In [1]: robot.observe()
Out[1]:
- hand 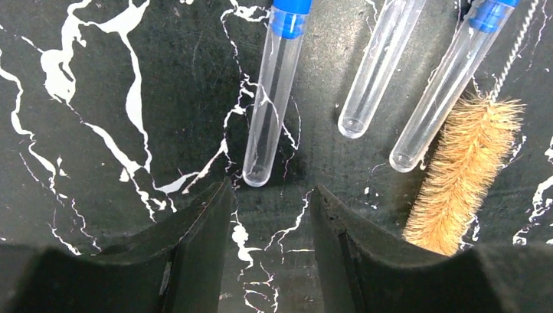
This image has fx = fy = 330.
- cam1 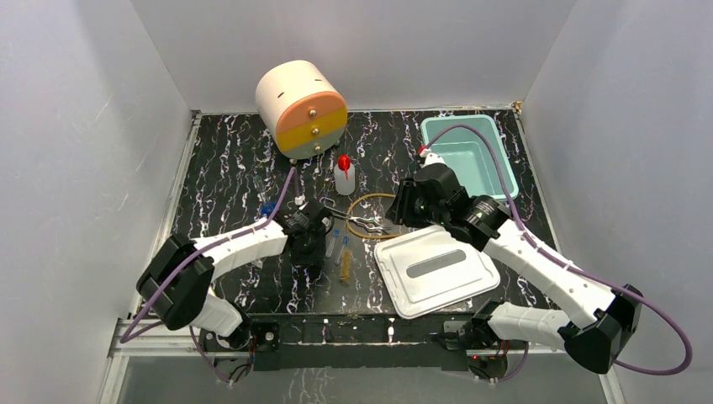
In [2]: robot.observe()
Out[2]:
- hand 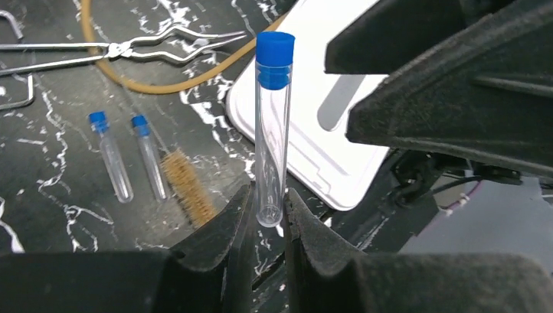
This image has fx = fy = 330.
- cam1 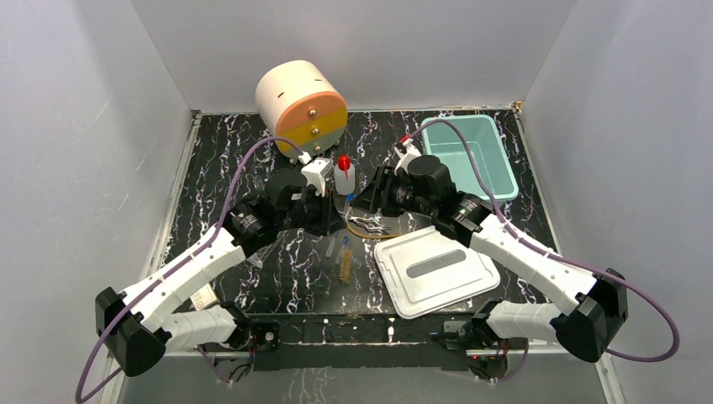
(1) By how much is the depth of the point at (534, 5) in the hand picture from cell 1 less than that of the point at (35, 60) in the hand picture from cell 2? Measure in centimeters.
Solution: 14.2 centimetres.
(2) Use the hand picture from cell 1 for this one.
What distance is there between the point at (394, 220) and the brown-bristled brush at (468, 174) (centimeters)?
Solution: 5.3 centimetres.
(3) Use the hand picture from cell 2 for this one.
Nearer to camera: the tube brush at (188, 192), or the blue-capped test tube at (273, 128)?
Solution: The blue-capped test tube.
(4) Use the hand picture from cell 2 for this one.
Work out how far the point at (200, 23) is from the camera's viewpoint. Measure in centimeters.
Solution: 33.3 centimetres.
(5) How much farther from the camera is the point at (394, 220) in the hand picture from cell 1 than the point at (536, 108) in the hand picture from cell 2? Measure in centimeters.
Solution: 9.4 centimetres.
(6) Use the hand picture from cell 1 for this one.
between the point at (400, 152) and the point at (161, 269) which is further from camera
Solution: The point at (400, 152).
